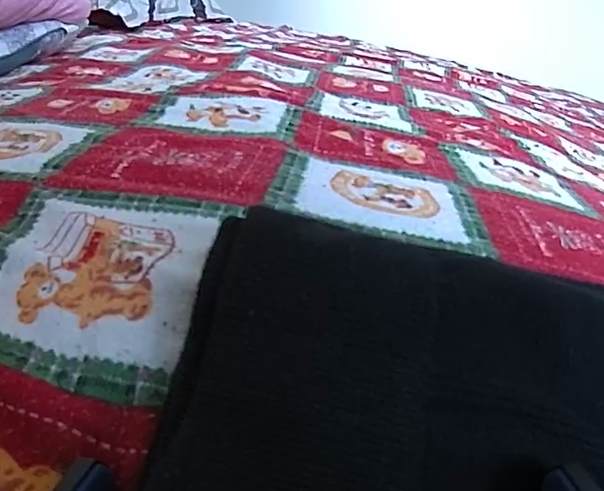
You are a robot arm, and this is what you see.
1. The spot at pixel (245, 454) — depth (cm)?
Roughly 9.0 cm from the viewpoint.
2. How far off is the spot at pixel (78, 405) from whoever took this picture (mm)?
About 109 mm from the camera.
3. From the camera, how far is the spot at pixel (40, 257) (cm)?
Roughly 15.3 cm from the viewpoint.
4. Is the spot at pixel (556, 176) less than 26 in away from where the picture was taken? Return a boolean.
True
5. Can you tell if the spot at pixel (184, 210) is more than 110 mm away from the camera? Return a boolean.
True
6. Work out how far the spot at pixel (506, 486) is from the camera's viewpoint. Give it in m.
I'd estimate 0.092 m.
